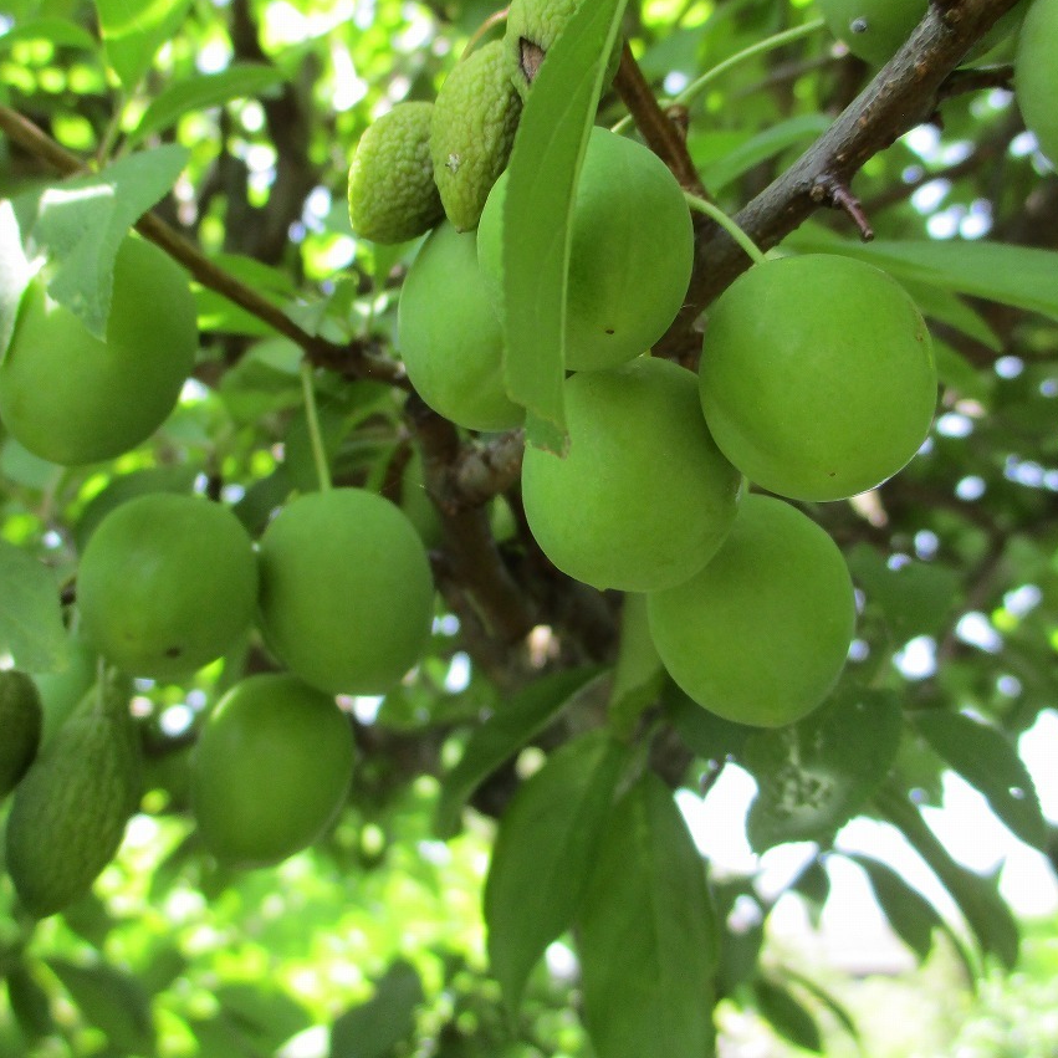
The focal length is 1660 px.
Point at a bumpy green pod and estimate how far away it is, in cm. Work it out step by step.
Position in the image: (72, 809)
Edge pixels: (30, 911), (115, 710)
Apparent span = √((115 - 30)² + (911 - 710)²) = 218 px
Actual span ≈ 3.4 cm
Depth = focal length × actual span / apparent span = 1660 × 3.4 / 218 = 25.9 cm
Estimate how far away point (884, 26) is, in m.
0.210
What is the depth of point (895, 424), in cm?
17.9
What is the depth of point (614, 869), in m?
0.276
